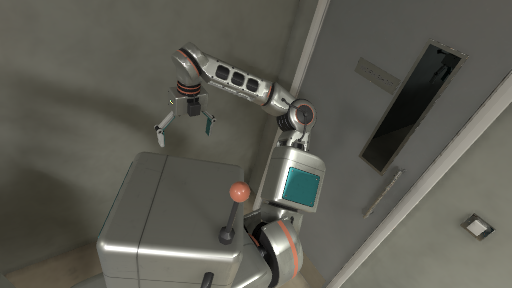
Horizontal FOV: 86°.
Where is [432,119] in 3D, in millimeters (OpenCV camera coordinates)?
(683, -95, 1065)

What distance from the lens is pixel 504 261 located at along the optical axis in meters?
1.067

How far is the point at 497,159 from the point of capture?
1.012 meters

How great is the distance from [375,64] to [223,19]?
2.549 feet

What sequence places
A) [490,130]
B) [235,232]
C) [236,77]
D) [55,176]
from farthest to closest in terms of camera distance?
[55,176], [490,130], [236,77], [235,232]

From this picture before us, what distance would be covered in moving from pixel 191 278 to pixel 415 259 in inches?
55.32

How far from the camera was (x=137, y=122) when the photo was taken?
1.519 metres

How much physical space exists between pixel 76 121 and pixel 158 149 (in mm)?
494

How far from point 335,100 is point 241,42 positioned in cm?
62.1

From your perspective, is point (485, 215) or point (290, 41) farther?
point (290, 41)

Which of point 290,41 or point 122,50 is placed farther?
point 290,41

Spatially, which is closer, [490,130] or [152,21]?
[490,130]

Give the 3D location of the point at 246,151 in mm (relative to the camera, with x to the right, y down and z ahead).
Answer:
(-78, 62, 2266)

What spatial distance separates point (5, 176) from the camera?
1.308 meters

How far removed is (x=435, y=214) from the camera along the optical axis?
4.079ft

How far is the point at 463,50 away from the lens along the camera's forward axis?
0.935m

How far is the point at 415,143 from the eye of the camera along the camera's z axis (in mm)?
1140

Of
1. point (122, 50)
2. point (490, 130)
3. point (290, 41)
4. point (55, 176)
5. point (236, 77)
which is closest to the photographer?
point (236, 77)

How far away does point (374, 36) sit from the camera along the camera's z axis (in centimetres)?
117.9

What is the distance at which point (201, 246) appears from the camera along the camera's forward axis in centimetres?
33.4

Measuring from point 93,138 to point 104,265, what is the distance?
4.265 feet

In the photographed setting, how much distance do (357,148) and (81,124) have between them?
4.499ft

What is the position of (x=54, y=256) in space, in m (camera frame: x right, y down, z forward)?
(-1.329, 0.742, 1.817)
